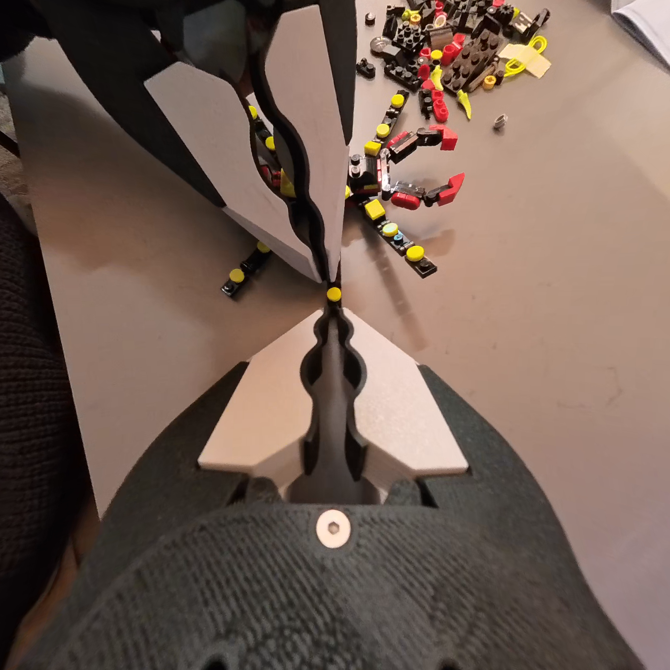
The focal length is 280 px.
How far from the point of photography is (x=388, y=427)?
0.240 feet

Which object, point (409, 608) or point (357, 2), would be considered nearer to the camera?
point (409, 608)

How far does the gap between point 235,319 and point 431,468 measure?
137 millimetres

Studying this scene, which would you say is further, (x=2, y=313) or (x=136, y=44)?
(x=2, y=313)

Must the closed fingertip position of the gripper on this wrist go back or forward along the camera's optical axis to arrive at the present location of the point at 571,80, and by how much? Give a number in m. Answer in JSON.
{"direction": "forward", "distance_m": 0.041}

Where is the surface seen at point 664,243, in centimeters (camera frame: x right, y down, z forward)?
(19.2, -5.3, 16.3)

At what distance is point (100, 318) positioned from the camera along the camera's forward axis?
17.1 centimetres

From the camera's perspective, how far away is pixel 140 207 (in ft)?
0.62

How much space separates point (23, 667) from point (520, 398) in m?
0.18

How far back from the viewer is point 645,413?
143 millimetres

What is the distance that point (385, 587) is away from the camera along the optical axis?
0.04 meters

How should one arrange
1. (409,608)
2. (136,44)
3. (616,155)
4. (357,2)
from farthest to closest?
(357,2) → (616,155) → (136,44) → (409,608)

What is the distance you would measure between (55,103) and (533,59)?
0.35 metres

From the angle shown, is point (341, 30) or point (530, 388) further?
point (530, 388)

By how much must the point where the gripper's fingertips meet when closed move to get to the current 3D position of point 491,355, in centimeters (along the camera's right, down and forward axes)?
(8.6, 2.6, 0.2)

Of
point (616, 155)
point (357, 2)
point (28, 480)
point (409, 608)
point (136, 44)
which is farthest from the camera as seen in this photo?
point (357, 2)

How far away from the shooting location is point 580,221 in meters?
0.17

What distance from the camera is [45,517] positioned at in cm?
14.8

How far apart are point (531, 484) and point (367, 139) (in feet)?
0.69

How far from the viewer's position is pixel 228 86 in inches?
3.71

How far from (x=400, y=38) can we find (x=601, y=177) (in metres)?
0.16

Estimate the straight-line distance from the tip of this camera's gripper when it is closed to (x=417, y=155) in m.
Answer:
0.12

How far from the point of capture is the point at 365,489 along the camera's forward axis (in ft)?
0.47

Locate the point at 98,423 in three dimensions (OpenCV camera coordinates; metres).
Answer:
(-0.131, 0.049, 0.156)

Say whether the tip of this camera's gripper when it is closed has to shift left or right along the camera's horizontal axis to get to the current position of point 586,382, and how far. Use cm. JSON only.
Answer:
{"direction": "right", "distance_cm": 13.3}

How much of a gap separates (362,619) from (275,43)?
149 millimetres

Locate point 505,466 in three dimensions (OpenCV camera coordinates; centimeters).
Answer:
(3.9, 3.0, 6.4)
